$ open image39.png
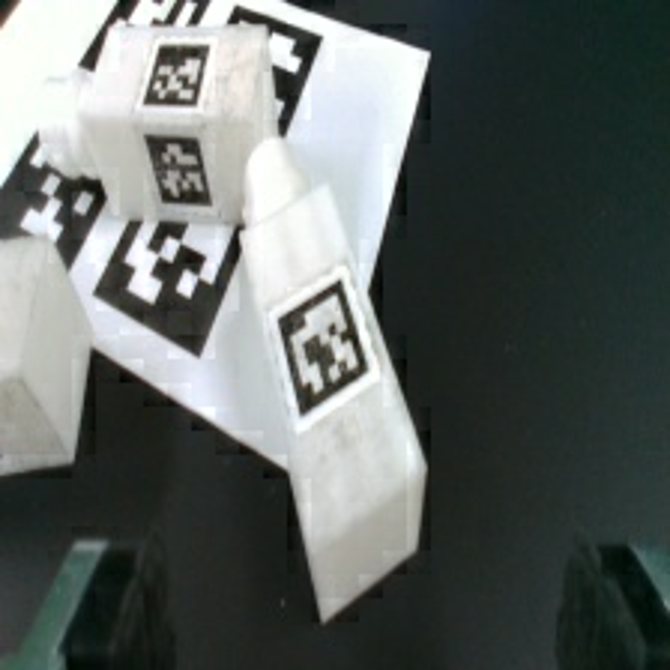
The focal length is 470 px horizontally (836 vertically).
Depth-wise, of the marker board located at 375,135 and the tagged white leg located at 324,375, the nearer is the tagged white leg.
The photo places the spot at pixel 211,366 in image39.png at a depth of 6.5 inches.
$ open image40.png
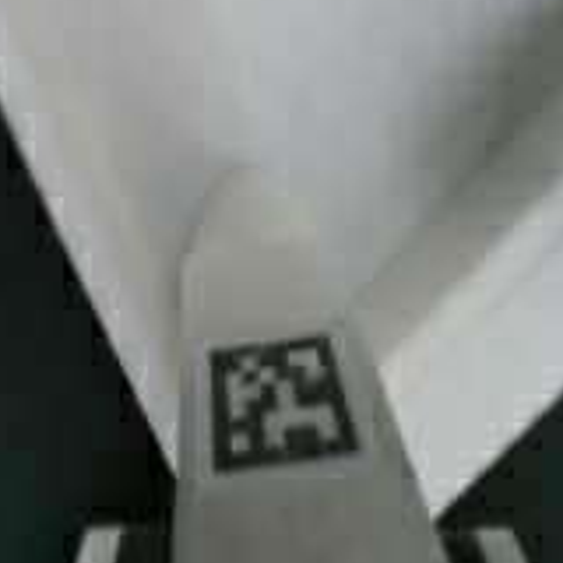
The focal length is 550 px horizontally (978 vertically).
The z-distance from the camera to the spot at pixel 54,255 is 5.7 inches.
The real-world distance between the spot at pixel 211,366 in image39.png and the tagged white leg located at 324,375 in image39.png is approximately 2.2 inches.
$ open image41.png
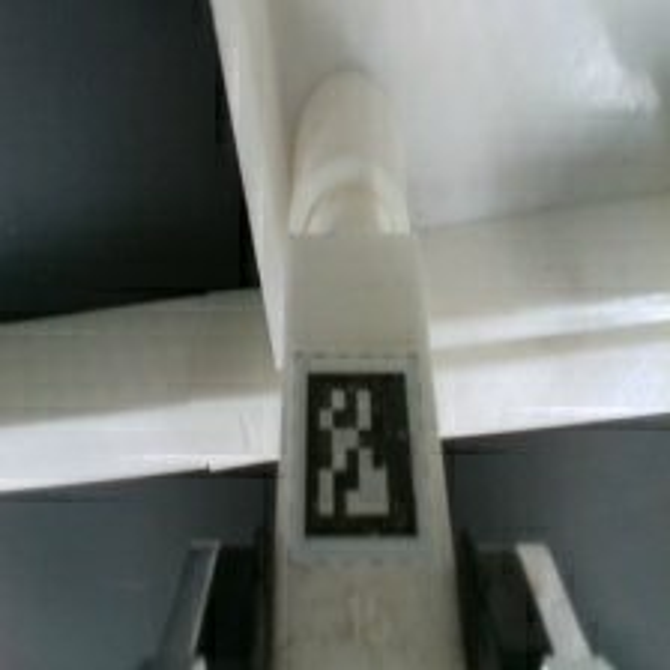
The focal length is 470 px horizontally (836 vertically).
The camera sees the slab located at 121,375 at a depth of 6.5 inches.
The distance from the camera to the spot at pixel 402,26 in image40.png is 5.5 inches.
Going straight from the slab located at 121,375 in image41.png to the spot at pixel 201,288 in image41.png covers 1.3 inches.
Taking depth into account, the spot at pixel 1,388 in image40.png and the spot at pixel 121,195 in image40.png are 1.9 inches apart.
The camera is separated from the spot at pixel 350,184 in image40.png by 5.8 inches.
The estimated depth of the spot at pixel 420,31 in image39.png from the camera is 8.7 inches.
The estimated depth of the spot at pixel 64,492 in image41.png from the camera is 9.1 inches.
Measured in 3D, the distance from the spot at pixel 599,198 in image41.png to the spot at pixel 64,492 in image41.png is 9.6 inches.
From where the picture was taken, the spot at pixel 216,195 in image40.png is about 5.6 inches away.
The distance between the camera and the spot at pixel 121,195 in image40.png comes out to 5.5 inches.
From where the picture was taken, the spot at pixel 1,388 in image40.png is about 5.9 inches away.
